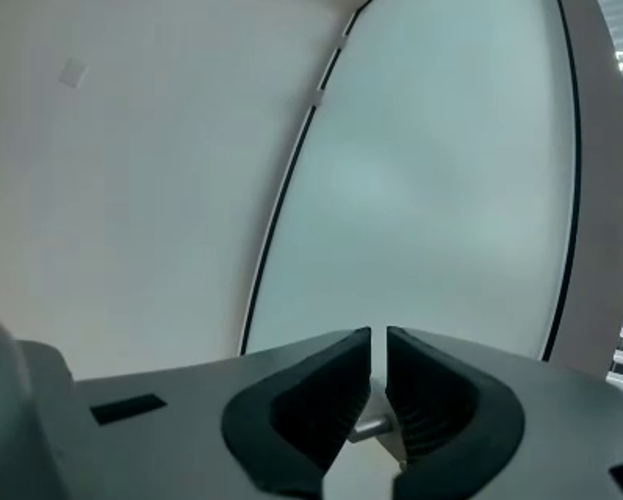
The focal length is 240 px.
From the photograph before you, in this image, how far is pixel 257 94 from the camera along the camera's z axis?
0.862 m

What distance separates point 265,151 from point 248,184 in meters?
0.149

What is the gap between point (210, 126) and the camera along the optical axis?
0.838m

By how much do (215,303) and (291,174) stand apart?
0.609 meters

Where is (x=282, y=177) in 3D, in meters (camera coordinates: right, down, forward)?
(-0.128, -0.295, 0.980)

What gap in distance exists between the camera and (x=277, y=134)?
929 millimetres

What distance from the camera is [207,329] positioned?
996 mm

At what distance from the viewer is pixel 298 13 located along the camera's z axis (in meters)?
0.804

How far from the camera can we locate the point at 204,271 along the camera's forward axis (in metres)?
0.955

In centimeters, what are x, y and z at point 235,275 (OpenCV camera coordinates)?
(-31.0, 10.4, 100.1)

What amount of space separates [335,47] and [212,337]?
1.416 meters

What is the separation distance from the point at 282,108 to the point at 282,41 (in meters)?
0.319

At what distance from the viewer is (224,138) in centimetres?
86.8

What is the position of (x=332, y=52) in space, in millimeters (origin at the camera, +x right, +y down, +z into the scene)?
(45, -926, 904)

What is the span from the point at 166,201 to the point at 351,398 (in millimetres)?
958

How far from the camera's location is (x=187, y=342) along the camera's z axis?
38.47 inches

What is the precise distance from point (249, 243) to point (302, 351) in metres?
0.936

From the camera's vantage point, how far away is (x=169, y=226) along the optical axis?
871 mm
